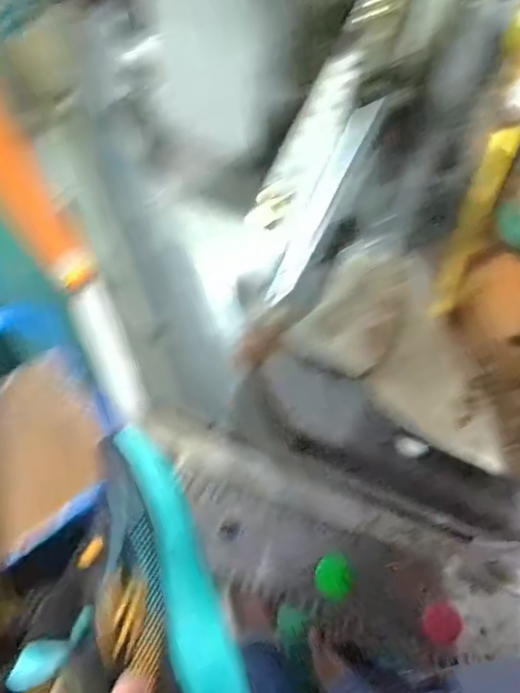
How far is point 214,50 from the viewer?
690 mm

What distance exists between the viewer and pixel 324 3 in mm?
668

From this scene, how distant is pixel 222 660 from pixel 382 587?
1.055ft

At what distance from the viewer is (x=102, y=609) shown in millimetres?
329

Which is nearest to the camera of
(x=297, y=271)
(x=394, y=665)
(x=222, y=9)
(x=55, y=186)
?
(x=297, y=271)

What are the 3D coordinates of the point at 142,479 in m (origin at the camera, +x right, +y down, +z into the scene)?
(-0.078, 0.088, 0.363)

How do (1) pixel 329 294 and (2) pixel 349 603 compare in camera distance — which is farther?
(2) pixel 349 603

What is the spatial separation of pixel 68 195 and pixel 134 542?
2.114 ft

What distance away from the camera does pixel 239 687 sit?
1.086 ft

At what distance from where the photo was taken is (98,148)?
812 mm

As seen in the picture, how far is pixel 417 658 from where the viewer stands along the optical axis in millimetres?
580

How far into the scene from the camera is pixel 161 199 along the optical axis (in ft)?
2.731

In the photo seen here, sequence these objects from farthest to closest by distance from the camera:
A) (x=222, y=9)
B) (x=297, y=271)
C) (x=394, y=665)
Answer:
(x=222, y=9) > (x=394, y=665) > (x=297, y=271)

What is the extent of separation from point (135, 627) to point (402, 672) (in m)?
0.383

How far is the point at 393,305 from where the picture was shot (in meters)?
0.469

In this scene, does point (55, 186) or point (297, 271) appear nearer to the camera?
point (297, 271)

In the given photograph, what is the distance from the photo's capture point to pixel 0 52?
2.884 ft

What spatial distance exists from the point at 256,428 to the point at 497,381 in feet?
0.965

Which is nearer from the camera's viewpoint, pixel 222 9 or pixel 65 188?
pixel 222 9

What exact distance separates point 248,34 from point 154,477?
55.5 centimetres

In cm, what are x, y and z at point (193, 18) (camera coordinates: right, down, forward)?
(-8.1, -39.8, 66.8)

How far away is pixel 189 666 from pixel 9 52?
0.938 meters

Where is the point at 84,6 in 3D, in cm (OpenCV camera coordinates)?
(-28.8, -56.0, 90.7)
